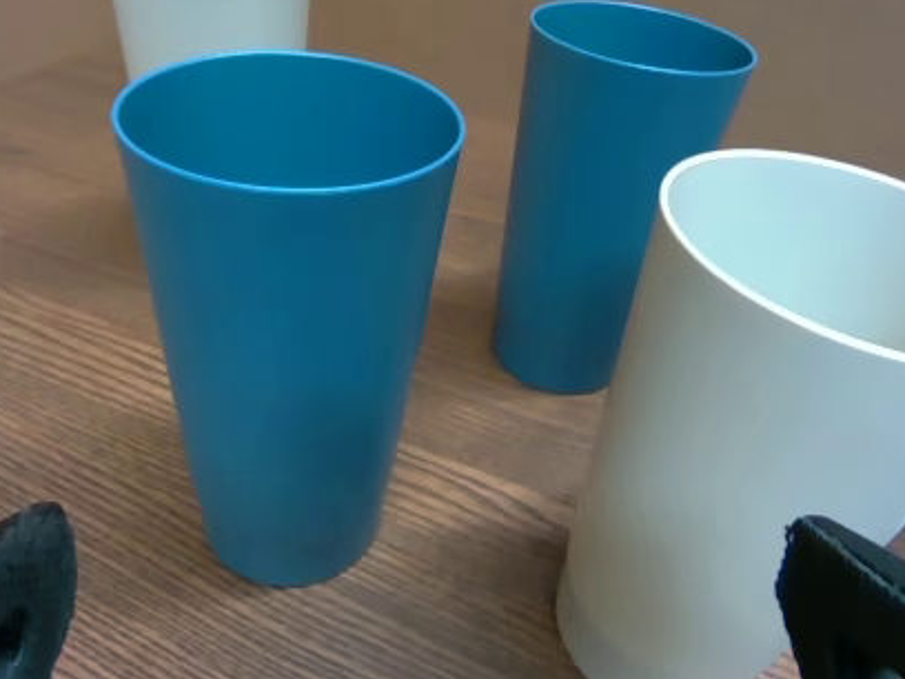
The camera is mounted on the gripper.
how wide is the light blue cup at (291, 147), more than 5 cm?
A: Yes B: No
A: Yes
Could you tell me how long the light blue cup at (291, 147) is in the real world?
A: 35.1 cm B: 16.3 cm
B: 16.3 cm
